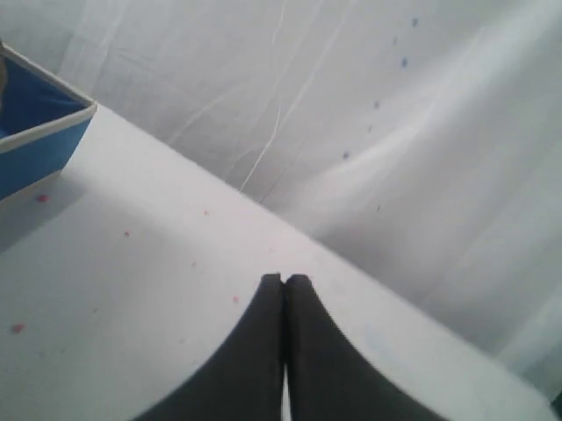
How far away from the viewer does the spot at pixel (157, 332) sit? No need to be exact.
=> The camera is 38 centimetres from the spot at pixel (157, 332).
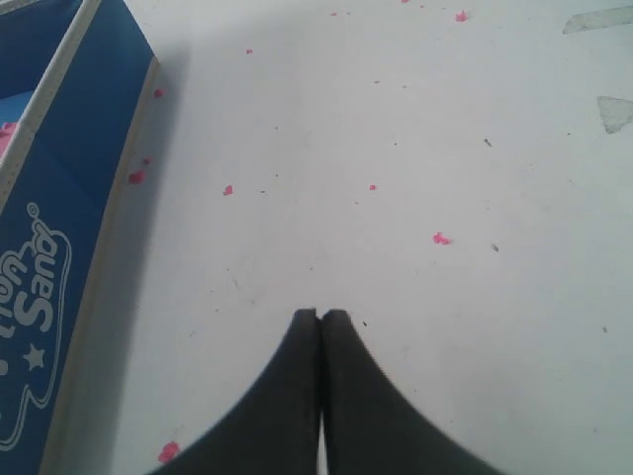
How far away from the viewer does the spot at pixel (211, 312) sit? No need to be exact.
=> The camera is 27 centimetres from the spot at pixel (211, 312).
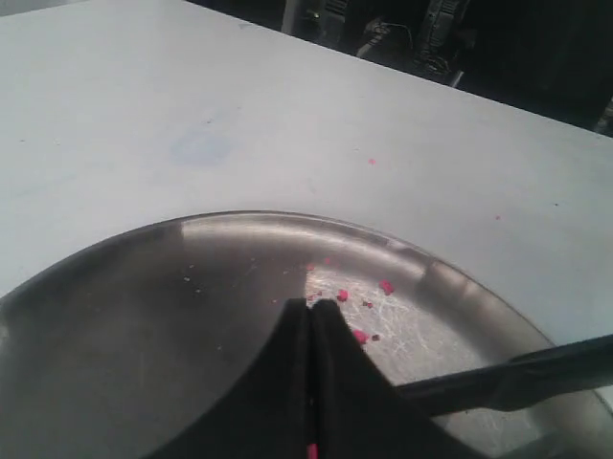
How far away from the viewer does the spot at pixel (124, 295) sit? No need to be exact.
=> The camera is 22 centimetres from the spot at pixel (124, 295).
